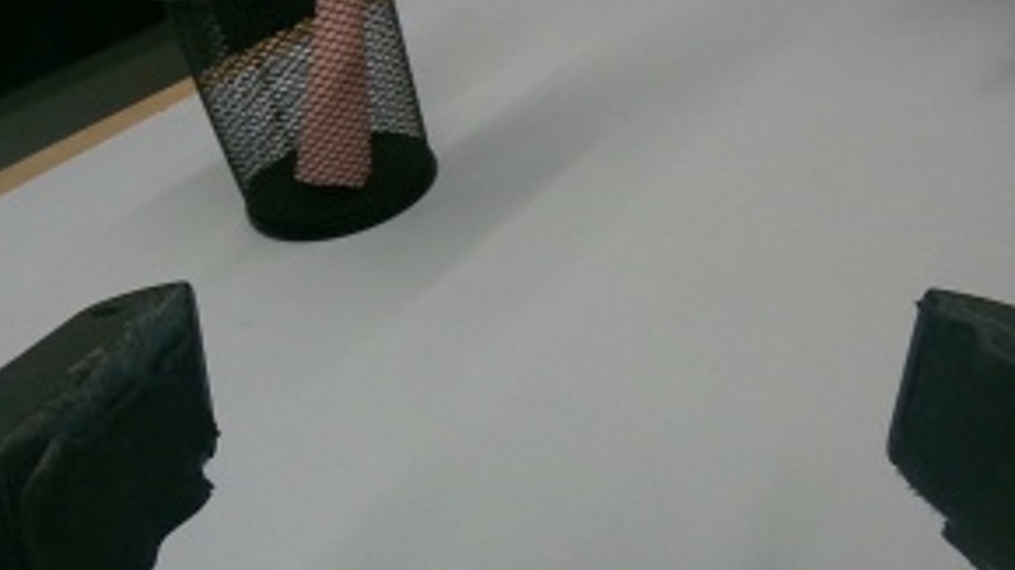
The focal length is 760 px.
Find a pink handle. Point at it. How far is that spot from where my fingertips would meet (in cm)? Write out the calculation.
Where the fingertips would meet: at (564, 363), depth: about 11.2 cm
Pink handle: at (334, 89), depth: about 27.0 cm
Forward = object depth - fingertip depth = 27.0 - 11.2 = 15.8 cm
Right of the fingertips: about -6.8 cm
Down from the fingertips: about -9.5 cm
Straight-line distance = sqrt(forward^2 + right^2 + down^2) = sqrt(15.8^2 + (-6.8)^2 + (-9.5)^2) = 19.7 cm
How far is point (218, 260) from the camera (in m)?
0.304
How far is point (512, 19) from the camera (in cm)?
46.3
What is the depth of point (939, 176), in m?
0.265
